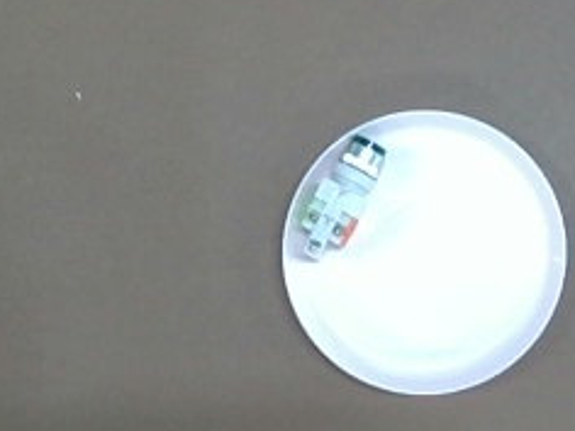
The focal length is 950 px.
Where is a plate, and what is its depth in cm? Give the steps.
Location: (439, 293)
Endpoints: (423, 110), (423, 393)
Span in the image = 393 − 110 = 283 px
Actual span ≈ 18.5 cm
Distance = focal length × actual span ÷ span in the image = 950 × 18.5 ÷ 283 = 62.1 cm
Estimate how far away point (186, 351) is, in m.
0.639
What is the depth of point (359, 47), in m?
0.621
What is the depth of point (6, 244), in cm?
63.5
